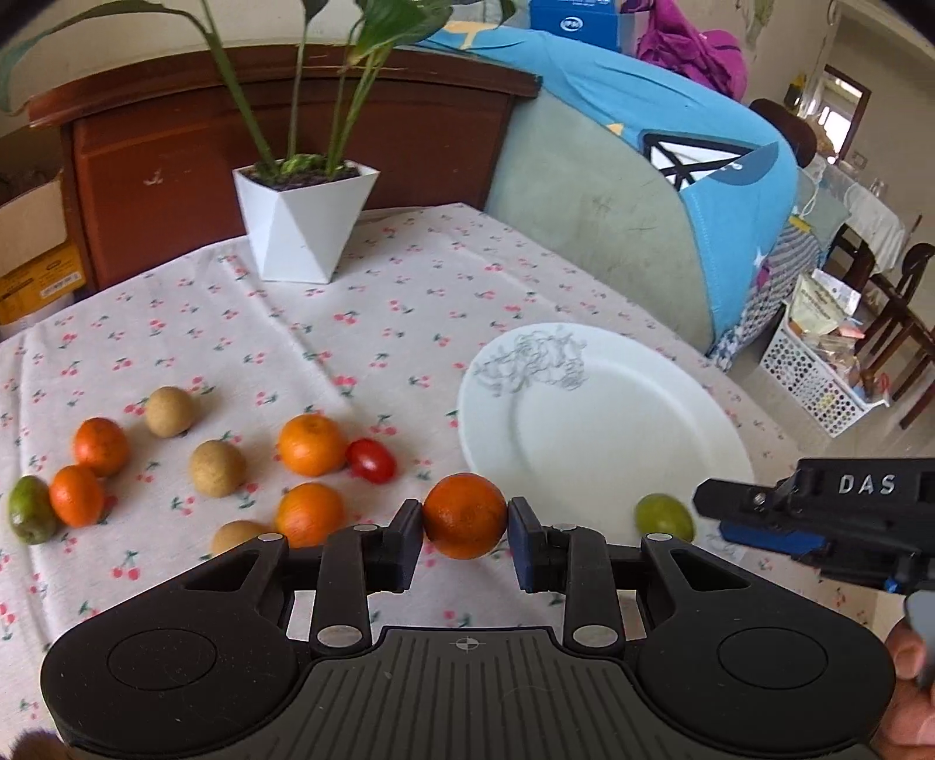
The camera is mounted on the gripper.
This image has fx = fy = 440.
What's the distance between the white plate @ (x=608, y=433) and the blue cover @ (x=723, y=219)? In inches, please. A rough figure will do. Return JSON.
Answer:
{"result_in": 10}
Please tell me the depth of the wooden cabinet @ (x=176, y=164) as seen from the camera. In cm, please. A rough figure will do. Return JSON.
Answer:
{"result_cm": 24}
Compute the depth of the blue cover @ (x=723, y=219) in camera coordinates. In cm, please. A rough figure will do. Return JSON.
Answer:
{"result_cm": 33}
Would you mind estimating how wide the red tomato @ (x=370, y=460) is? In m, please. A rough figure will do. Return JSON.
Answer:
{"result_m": 0.03}
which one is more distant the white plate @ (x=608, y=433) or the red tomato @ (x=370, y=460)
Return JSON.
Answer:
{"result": "white plate"}
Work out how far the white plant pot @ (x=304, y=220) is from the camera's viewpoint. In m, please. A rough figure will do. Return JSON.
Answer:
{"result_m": 0.26}
